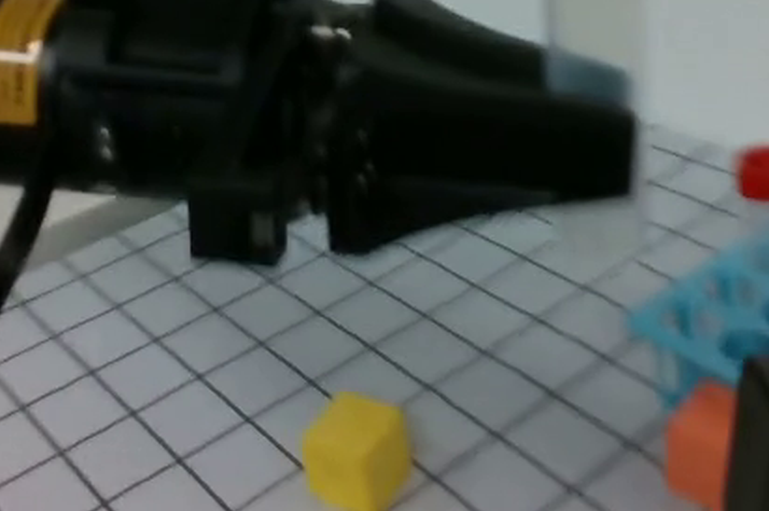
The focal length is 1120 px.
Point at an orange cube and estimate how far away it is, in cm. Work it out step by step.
Pixel: (700, 442)
Edge pixels: (689, 501), (705, 381)
Span in pixels = √((705 − 689)² + (501 − 381)²) = 121 px
Real span ≈ 4.9 cm
Distance from the camera = focal length × real span / span in pixels = 1120 × 4.9 / 121 = 45.4 cm
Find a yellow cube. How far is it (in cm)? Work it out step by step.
Pixel: (357, 455)
Edge pixels: (333, 507), (381, 401)
Span in pixels = √((381 − 333)² + (507 − 401)²) = 116 px
Real span ≈ 4.6 cm
Distance from the camera = focal length × real span / span in pixels = 1120 × 4.6 / 116 = 44.4 cm
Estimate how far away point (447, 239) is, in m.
0.638
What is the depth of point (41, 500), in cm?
49.3
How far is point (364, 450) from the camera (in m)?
0.445
